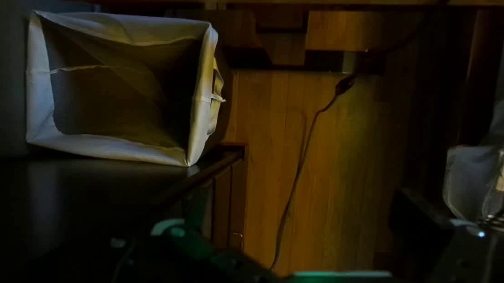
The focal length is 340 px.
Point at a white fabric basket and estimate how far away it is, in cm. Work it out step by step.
Pixel: (199, 105)
Opposite edges: (26, 81), (221, 95)
Apparent size = sqrt((221 - 26)^2 + (95 - 81)^2) = 196 px
Physical size: about 47.6 cm
Distance from the camera = focal length * physical size / apparent size = 340 * 47.6 / 196 = 82.6 cm
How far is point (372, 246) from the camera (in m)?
1.28
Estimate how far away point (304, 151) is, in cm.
128.8
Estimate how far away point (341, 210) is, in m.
1.29
